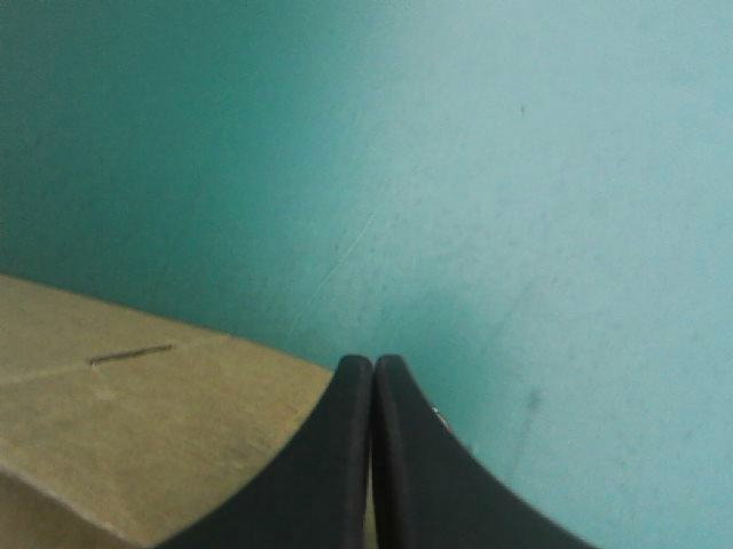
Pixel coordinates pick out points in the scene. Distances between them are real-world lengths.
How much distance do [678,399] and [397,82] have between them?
20.3 centimetres

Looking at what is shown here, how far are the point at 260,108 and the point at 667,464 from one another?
26.3 centimetres

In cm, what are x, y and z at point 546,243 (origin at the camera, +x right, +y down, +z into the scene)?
(8.8, -0.2, 27.7)

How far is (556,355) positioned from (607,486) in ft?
0.205

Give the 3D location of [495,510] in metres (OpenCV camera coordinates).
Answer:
(0.015, 0.031, 0.067)

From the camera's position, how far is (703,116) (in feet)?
0.907

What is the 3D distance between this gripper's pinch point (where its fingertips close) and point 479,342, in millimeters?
162

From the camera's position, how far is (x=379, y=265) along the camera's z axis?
283 millimetres

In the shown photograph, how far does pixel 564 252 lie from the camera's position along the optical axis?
0.275 metres

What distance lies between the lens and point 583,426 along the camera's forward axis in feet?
0.871

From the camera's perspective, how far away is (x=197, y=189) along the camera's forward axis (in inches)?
11.79

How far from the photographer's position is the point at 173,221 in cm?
29.9

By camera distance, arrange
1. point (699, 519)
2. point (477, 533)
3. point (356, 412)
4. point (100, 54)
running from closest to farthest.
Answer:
point (477, 533)
point (356, 412)
point (699, 519)
point (100, 54)

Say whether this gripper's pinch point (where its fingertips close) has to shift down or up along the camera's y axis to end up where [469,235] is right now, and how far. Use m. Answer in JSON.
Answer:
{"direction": "up", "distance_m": 0.039}

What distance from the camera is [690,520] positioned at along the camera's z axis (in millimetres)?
256

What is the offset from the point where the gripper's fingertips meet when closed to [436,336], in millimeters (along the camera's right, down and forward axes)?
(34, 11, 155)

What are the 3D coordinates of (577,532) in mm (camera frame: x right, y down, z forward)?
(97, 130, 261)

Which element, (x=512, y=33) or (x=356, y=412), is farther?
(x=512, y=33)

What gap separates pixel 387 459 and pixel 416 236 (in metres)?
0.205

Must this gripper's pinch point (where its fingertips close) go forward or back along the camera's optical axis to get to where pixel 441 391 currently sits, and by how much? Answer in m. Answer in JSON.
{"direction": "forward", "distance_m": 0.152}

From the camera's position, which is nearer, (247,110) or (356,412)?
(356,412)

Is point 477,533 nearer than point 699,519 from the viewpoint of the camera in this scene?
Yes

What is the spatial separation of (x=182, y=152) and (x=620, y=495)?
0.273m

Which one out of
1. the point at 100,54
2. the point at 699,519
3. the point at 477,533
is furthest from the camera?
the point at 100,54

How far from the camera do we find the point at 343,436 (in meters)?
0.086

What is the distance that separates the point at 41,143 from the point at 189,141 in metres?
0.084

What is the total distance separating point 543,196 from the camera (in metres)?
0.279
